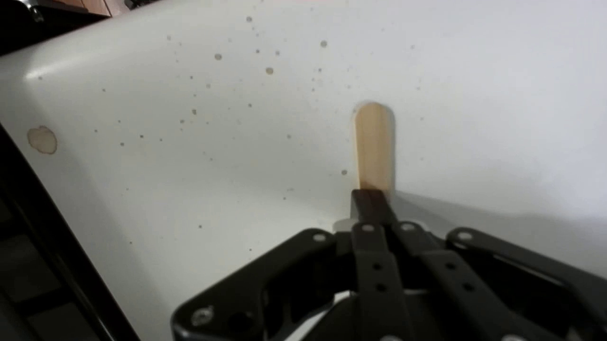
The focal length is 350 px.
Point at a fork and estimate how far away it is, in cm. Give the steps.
Pixel: (374, 142)
Edge pixels: (374, 102), (374, 189)
Apparent span = 189 − 102 = 87 px
Actual span ≈ 4.1 cm
Depth = focal length × actual span / apparent span = 350 × 4.1 / 87 = 16.5 cm
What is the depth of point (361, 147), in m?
0.158
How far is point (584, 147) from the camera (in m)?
0.165
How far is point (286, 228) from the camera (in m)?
0.175
